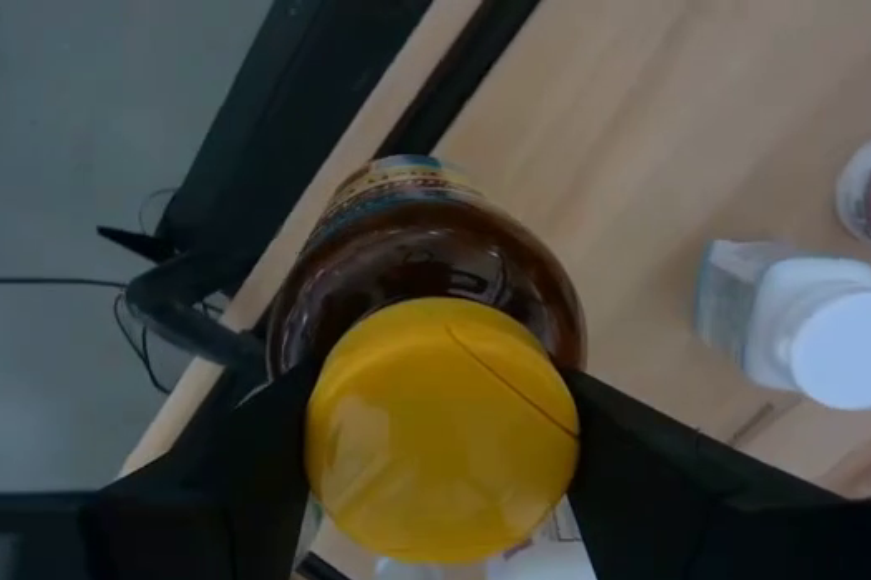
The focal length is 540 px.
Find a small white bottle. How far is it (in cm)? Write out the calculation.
Location: (795, 312)
Endpoints: (794, 390), (824, 257)
Span in the image = √((824 - 794)² + (390 - 257)²) = 136 px
Actual span ≈ 4.7 cm
Depth = focal length · actual span / span in the image = 540 · 4.7 / 136 = 18.7 cm
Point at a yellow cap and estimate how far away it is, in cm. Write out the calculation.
Location: (442, 454)
Endpoints: (307, 430), (578, 430)
Span in the image = 578 - 307 = 271 px
Actual span ≈ 4.4 cm
Depth = focal length · actual span / span in the image = 540 · 4.4 / 271 = 8.8 cm
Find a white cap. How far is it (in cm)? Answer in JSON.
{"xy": [850, 350], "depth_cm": 16.3}
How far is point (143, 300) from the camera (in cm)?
30.1
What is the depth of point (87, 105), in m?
1.089
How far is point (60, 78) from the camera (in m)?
1.083
